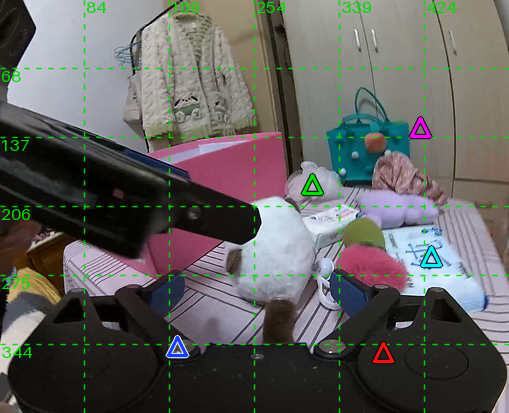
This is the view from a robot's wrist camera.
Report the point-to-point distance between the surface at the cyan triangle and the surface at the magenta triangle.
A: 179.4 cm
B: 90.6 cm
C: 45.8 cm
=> B: 90.6 cm
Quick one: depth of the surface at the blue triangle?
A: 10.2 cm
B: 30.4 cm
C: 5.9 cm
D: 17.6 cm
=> C: 5.9 cm
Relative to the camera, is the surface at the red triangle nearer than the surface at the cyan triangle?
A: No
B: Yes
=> B: Yes
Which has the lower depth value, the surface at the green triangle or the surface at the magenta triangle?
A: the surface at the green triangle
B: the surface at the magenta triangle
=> A: the surface at the green triangle
